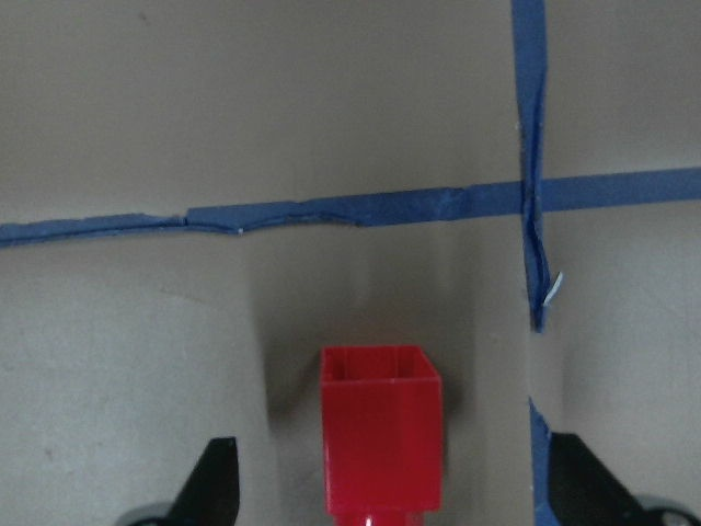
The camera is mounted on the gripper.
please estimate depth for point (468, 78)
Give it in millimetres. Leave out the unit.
154
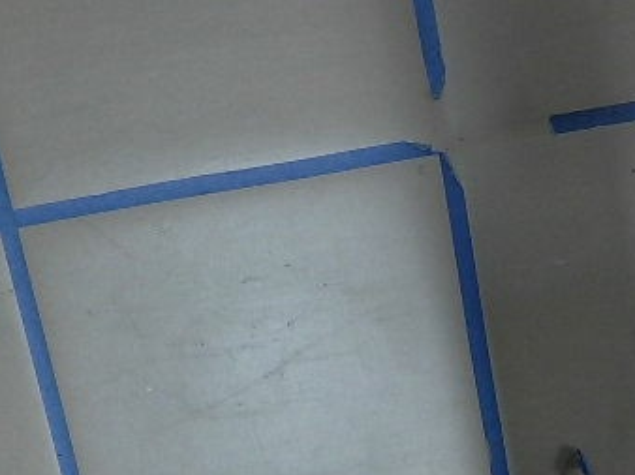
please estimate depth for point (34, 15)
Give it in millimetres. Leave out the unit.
471
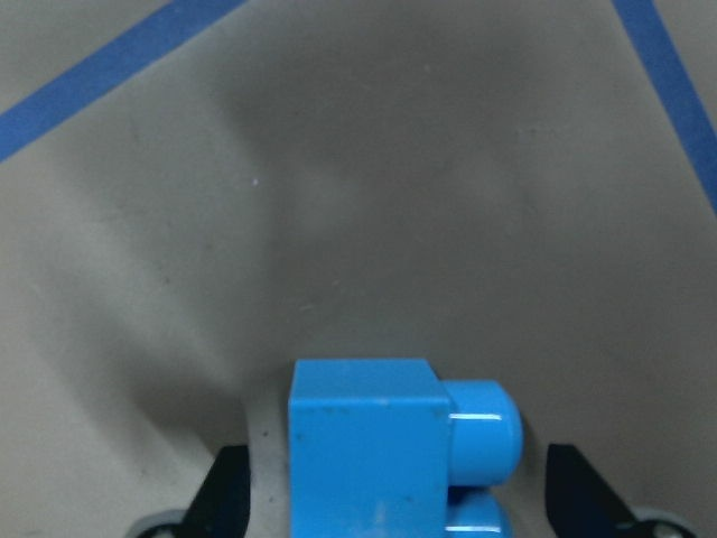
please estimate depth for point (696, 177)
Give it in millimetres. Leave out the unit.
148
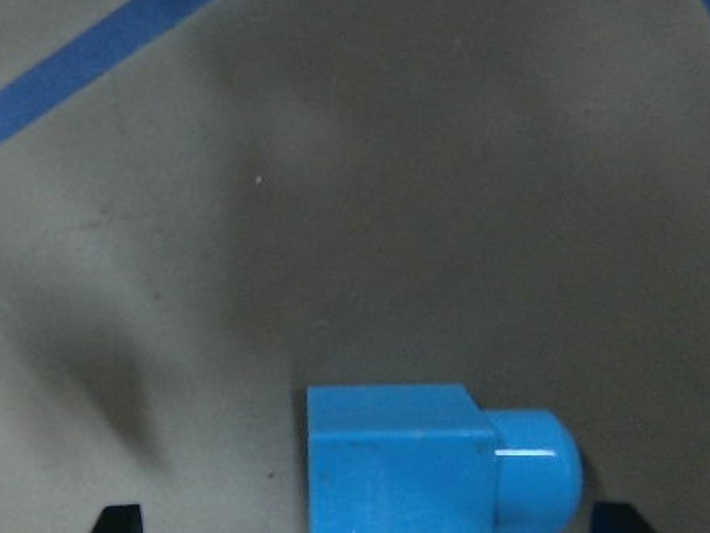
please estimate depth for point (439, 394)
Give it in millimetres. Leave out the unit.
173
